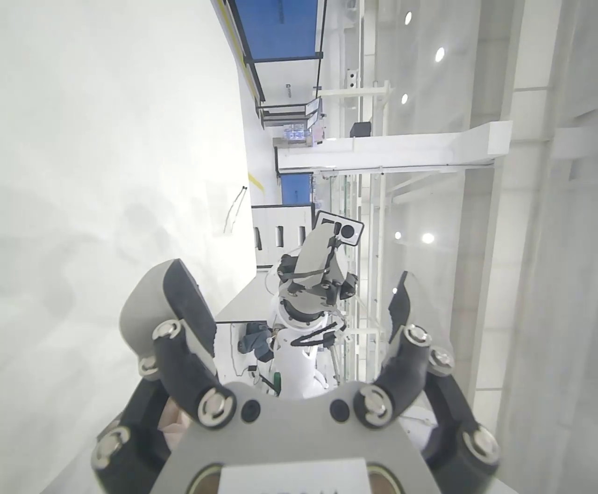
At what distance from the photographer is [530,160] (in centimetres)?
234.4

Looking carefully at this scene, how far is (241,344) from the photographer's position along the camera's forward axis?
2412 millimetres

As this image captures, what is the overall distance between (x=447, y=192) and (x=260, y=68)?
3181 mm

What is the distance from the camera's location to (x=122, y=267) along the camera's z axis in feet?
0.609

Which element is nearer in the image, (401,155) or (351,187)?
(401,155)

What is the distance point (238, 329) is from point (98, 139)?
239.2cm

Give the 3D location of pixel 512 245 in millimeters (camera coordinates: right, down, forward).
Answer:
(2634, -188, 2512)

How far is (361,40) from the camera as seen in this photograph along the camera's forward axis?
4.363 metres

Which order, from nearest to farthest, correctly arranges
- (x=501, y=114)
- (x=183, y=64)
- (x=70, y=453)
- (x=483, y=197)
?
(x=70, y=453) < (x=183, y=64) < (x=501, y=114) < (x=483, y=197)

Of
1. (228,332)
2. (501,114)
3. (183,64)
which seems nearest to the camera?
(183,64)

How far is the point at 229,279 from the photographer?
442 mm

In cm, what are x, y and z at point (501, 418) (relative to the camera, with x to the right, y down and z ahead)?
(291.1, 222.8, 284.5)

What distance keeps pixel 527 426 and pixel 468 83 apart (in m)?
4.401

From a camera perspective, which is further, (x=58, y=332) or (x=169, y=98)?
(x=169, y=98)

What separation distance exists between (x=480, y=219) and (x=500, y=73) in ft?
6.044

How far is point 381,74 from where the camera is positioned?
450.1cm

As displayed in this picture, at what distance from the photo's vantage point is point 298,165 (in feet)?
13.517

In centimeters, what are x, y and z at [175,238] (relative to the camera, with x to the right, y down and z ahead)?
(-15.0, -2.8, 26.6)

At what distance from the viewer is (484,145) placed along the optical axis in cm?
246.6

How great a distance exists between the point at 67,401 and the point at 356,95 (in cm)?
548.5

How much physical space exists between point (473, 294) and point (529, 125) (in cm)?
220.0

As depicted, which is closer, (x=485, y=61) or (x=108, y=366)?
(x=108, y=366)

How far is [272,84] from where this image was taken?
2.848 meters
